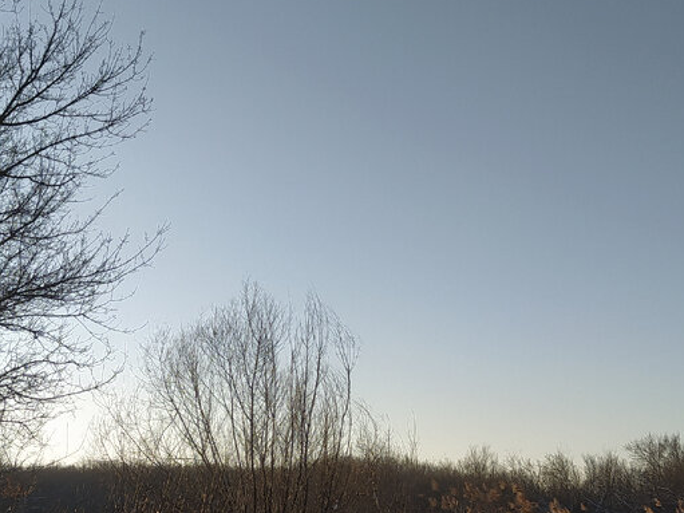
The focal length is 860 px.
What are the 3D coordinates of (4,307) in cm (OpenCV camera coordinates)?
(-342, 52, 842)

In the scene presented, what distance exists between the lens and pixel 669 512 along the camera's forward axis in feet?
157

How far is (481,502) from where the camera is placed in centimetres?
1918

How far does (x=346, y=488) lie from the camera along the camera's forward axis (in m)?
14.0

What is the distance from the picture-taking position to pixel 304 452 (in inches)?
541

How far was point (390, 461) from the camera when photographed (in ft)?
50.0

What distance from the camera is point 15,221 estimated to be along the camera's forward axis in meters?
9.18

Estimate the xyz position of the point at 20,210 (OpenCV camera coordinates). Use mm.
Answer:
(-3470, -475, 9077)

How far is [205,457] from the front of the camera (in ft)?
44.8

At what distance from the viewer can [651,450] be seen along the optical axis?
5643cm

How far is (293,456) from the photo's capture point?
1374cm

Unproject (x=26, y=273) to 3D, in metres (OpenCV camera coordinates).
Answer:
(-3.29, 0.19, 8.71)
